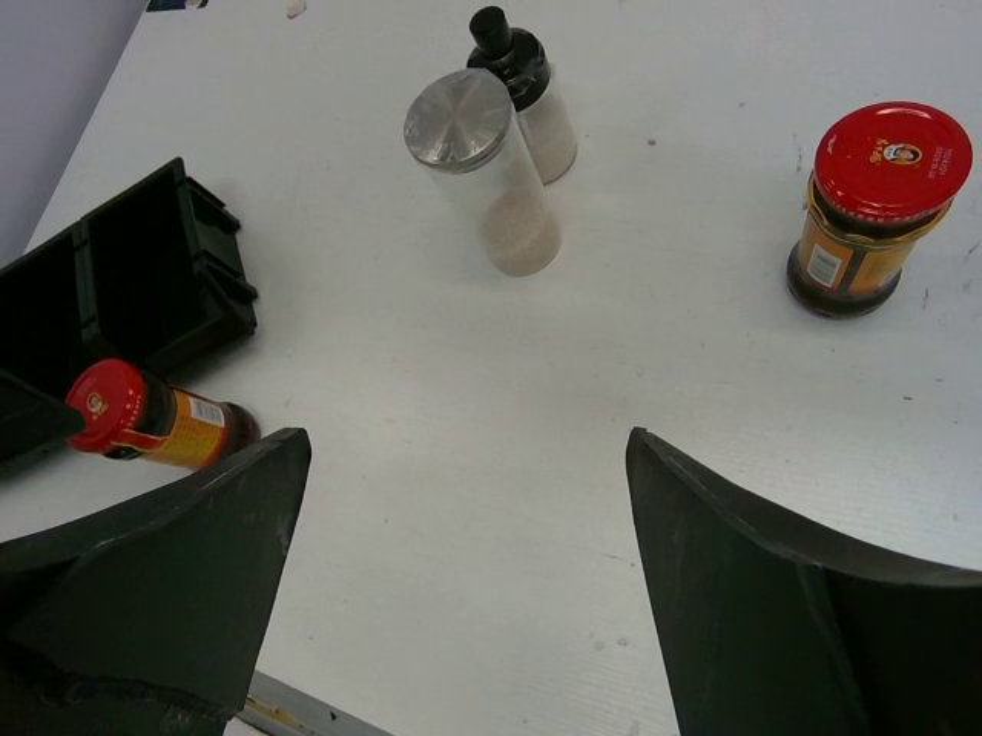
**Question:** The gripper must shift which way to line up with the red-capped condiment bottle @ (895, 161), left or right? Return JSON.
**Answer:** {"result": "right"}

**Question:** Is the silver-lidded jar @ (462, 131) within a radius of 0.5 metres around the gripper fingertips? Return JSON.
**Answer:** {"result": true}

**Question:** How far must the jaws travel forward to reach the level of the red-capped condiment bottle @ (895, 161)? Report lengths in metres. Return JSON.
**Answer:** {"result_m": 0.181}

